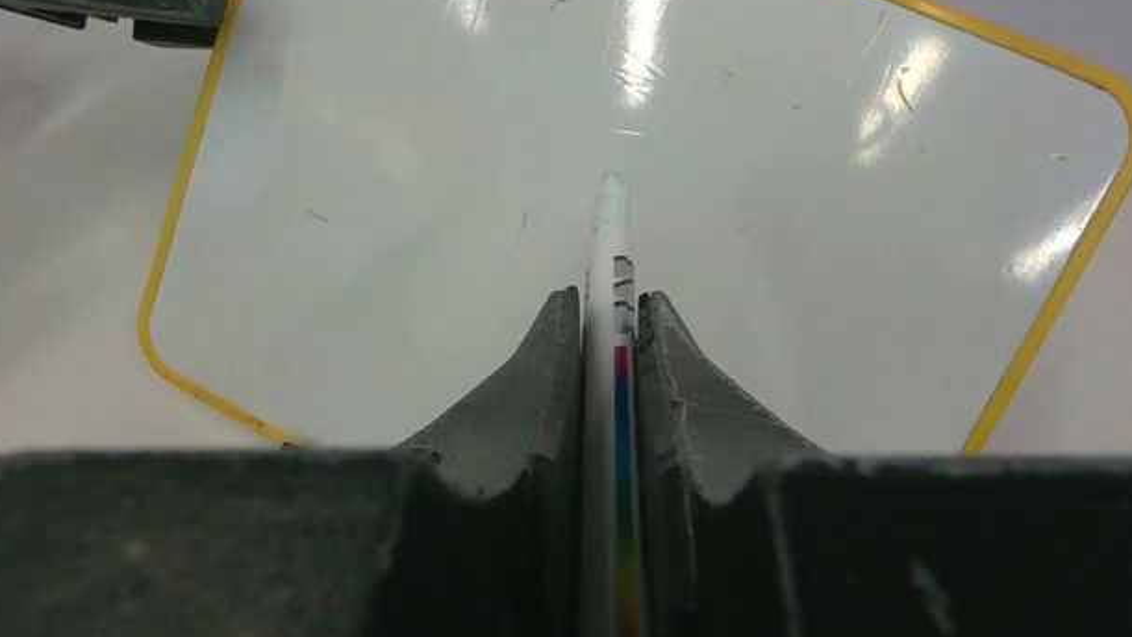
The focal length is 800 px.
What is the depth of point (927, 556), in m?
0.032
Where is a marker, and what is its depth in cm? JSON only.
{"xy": [616, 380], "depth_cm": 12.2}
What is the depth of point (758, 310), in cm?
30.3
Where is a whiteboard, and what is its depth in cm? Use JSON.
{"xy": [512, 28], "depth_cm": 30.9}
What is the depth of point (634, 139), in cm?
30.4
